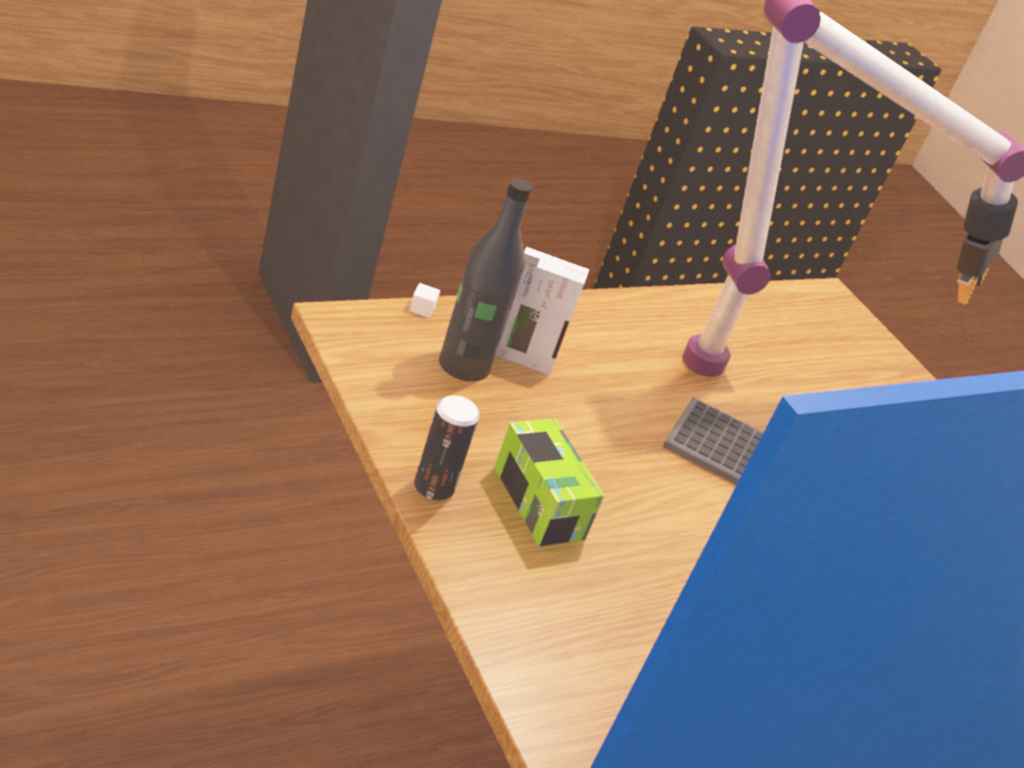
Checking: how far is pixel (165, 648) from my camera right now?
about 2.41 metres

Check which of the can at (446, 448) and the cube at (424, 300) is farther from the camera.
the cube

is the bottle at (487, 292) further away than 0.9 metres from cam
yes

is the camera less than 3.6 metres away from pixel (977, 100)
no

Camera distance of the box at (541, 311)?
about 1.79 metres

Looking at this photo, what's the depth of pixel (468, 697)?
about 2.51 metres

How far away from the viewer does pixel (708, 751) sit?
about 1.22 metres

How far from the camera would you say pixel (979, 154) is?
about 1.83 metres

